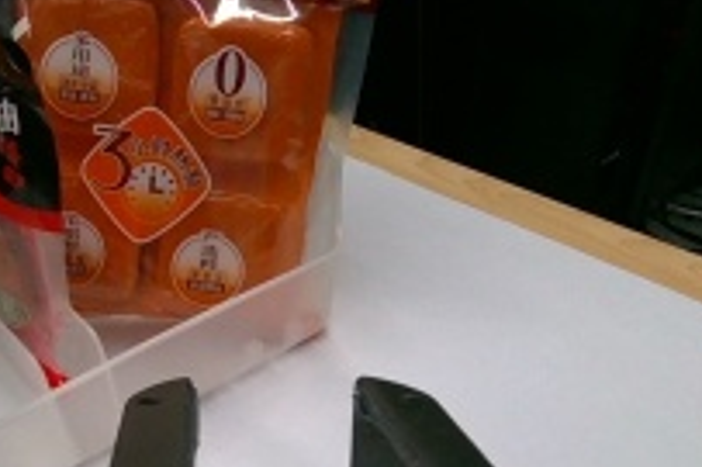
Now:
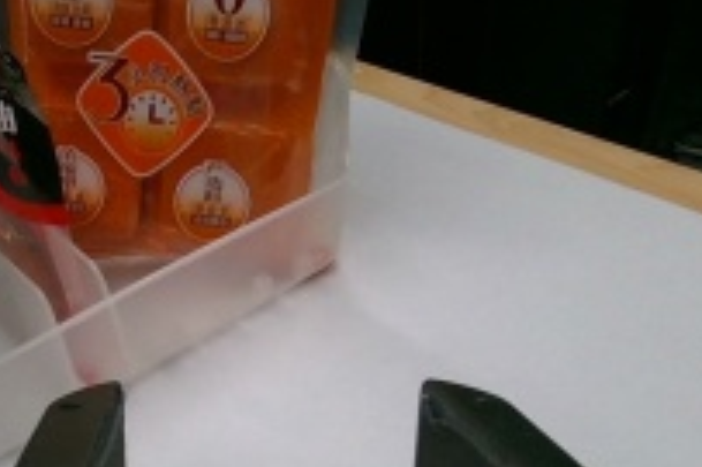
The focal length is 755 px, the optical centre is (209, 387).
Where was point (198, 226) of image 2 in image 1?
[194, 291]
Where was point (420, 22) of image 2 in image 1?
[419, 80]
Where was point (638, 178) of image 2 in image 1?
[620, 253]
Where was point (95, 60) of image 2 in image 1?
[99, 132]
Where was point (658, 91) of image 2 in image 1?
[650, 153]
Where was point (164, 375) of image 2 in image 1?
hidden
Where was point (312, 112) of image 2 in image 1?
[306, 187]
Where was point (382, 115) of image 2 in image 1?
[375, 182]
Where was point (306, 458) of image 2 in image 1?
out of view
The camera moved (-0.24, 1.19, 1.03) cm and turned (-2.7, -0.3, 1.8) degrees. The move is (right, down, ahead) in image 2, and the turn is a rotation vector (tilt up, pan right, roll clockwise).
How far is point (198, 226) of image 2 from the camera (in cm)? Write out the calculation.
In image 1: (194, 291)
Lens distortion: small
With the camera's turn undone = (194, 291) rotated by (2.7, 0.3, -1.8) degrees = (194, 255)
Shift in y = 255 − 226 = 29 px
Pixels from centre = 255 − 387 = -132 px
Depth = (focal length × move down − pixels from centre × move ahead) ÷ shift = (755 × 1.19 − (-132) × 1.03) ÷ 29 = (898.45 − (-135.96)) ÷ 29 = 1034.41 ÷ 29 = 35.7 cm
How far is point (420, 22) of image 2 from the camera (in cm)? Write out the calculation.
In image 1: (419, 80)
Lens distortion: small
With the camera's turn undone = (419, 80) rotated by (2.7, 0.3, -1.8) degrees = (417, 30)
Shift in y = 30 − 22 = 8 px, too small to triangulate
Estimated depth ≈ 140.5 cm
